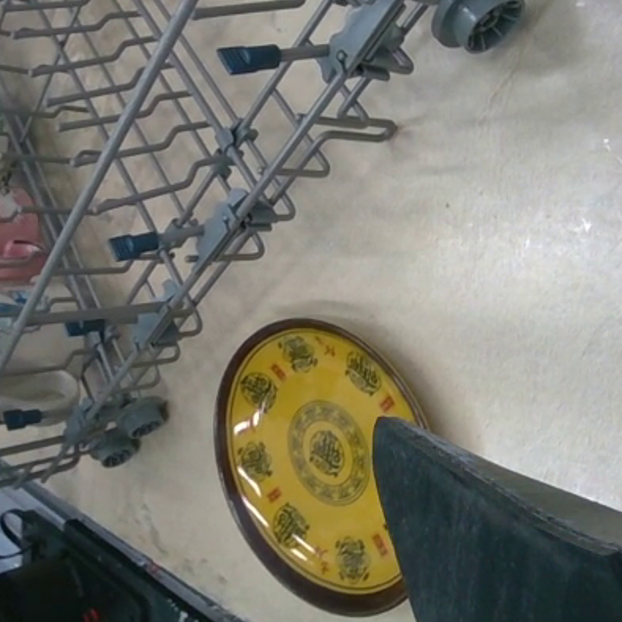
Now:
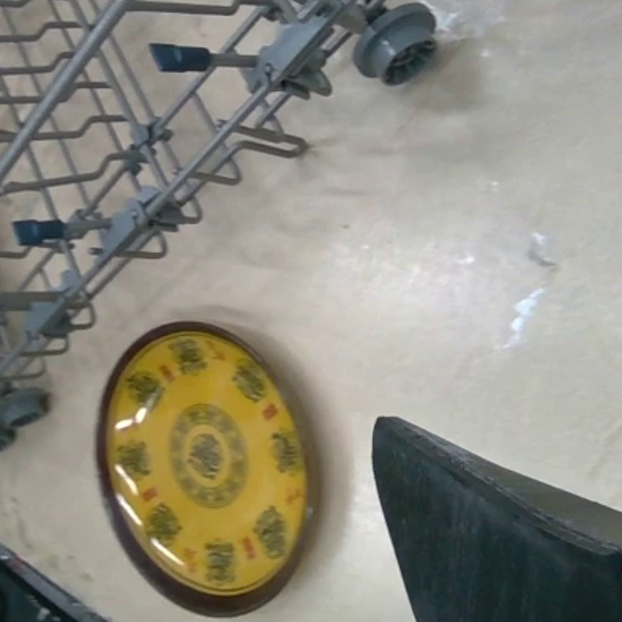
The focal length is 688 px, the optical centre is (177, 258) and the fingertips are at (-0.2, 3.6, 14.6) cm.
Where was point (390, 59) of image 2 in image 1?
[473, 25]
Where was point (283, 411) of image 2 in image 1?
[400, 401]
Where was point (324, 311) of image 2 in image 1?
[434, 295]
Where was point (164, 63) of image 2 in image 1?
[233, 66]
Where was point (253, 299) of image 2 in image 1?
[358, 289]
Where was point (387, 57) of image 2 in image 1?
[469, 24]
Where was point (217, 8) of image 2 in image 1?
[285, 2]
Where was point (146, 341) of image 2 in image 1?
[254, 343]
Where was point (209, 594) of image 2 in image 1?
[343, 593]
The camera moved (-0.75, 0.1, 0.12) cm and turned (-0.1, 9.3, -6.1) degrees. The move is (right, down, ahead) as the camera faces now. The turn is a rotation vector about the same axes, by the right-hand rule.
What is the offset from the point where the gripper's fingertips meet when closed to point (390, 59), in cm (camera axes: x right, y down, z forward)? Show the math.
In image 1: (473, 25)
Lens distortion: small
With the camera's turn undone = (473, 25) rotated by (0.1, -9.3, 6.1) degrees = (370, 62)
Shift in x = 370 - 390 = -20 px
Pixels from centre = 370 - 177 = 193 px
Depth = (focal length * move right - pixels from centre * move ahead) / shift = (688 * (-0.75) - 193 * 0.12) / (-20) = (-516 - 23.16) / (-20) = -539.16 / (-20) = 27.0 cm
Right of the camera = (x - centre x) * depth / focal length = (390 - 177) * 27.0 / 688 = 8.4 cm
Down from the camera = (y - centre y) * depth / focal length = (59 - 258) * 27.0 / 688 = -7.8 cm
From the fingertips = (right, down, depth) - fingertips = (8.4, -7.8, 27.0) - (-0.2, 3.6, 14.6) = (8.6, -11.4, 12.4) cm
Between the fingers? no
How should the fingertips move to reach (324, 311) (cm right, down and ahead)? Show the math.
In image 1: (434, 295)
Lens distortion: small
With the camera's turn undone = (434, 295) rotated by (0.1, -9.3, 6.1) degrees = (308, 312)
Shift in x = 308 - 324 = -16 px
Pixels from centre = 308 - 177 = 131 px
Depth = (focal length * move right - pixels from centre * move ahead) / shift = (688 * (-0.75) - 131 * 0.12) / (-16) = (-516 - 15.72) / (-16) = -531.72 / (-16) = 33.2 cm
Right of the camera = (x - centre x) * depth / focal length = (324 - 177) * 33.2 / 688 = 7.1 cm
Down from the camera = (y - centre y) * depth / focal length = (311 - 258) * 33.2 / 688 = 2.6 cm
From the fingertips = (right, down, depth) - fingertips = (7.1, 2.6, 33.2) - (-0.2, 3.6, 14.6) = (7.3, -1.0, 18.6) cm
Between the fingers? no
